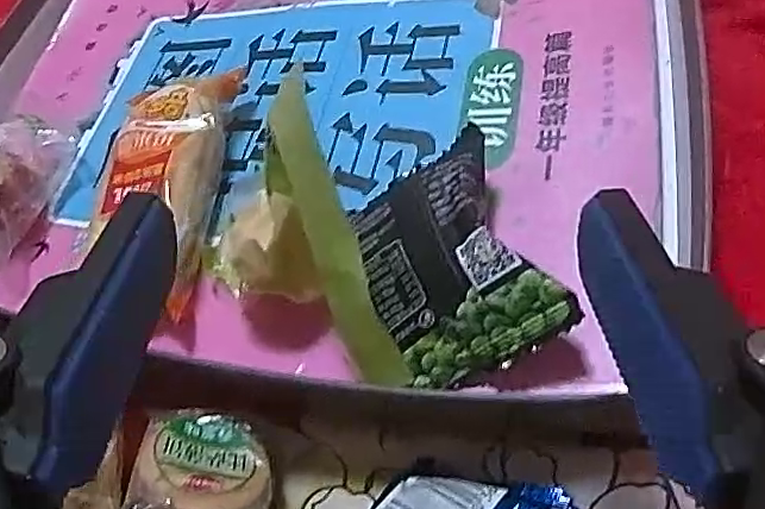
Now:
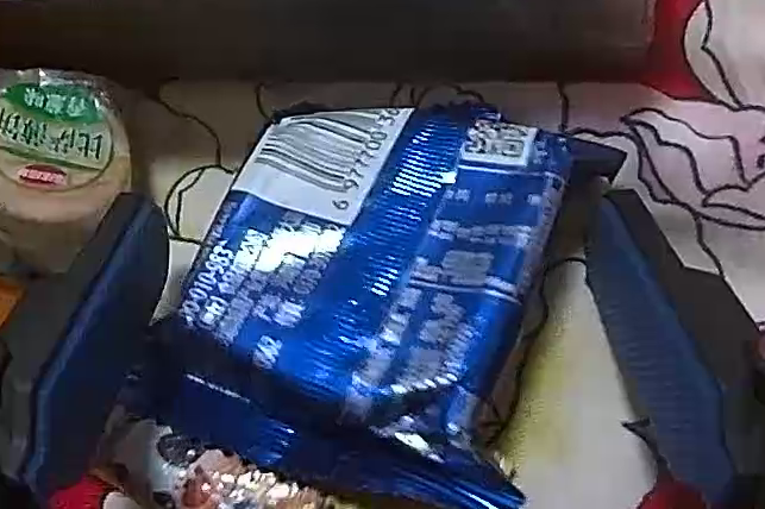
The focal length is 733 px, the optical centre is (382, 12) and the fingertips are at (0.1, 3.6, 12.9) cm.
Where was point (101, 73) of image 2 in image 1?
[249, 410]
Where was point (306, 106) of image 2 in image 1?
[423, 464]
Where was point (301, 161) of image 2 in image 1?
out of view
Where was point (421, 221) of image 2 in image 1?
out of view
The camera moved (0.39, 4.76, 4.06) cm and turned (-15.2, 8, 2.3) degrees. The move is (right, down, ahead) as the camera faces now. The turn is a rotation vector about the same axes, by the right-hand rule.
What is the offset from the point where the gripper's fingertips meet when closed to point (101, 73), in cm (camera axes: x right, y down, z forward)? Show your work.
Same point in image 1: (249, 410)
Lens distortion: too large to triangulate
Estimated depth ≈ 15.4 cm
Right of the camera ≈ -6.2 cm
Down from the camera ≈ 1.3 cm
From the fingertips = (right, down, depth) − fingertips = (-6.2, 1.3, 15.4) − (0.1, 3.6, 12.9) = (-6.3, -2.3, 2.5) cm
Between the fingers? no
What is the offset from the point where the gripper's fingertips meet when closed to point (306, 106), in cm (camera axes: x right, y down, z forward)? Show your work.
Same point in image 1: (423, 464)
Lens distortion: too large to triangulate
Estimated depth ≈ 14.1 cm
Right of the camera = (x − centre x) × depth / focal length = (306 − 382) × 14.1 / 733 = -1.5 cm
Down from the camera = (y − centre y) × depth / focal length = (106 − 12) × 14.1 / 733 = 1.8 cm
From the fingertips = (right, down, depth) − fingertips = (-1.5, 1.8, 14.1) − (0.1, 3.6, 12.9) = (-1.6, -1.8, 1.2) cm
Between the fingers? no
